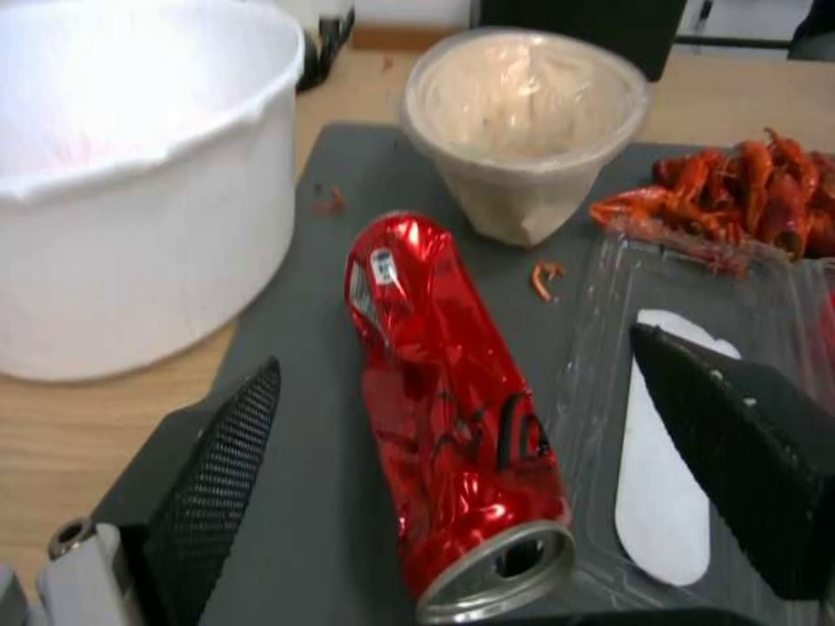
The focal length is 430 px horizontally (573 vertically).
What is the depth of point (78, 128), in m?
0.29
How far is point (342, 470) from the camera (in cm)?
19.2
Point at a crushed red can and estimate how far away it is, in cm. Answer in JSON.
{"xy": [449, 409], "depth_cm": 14.8}
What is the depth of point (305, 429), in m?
0.20
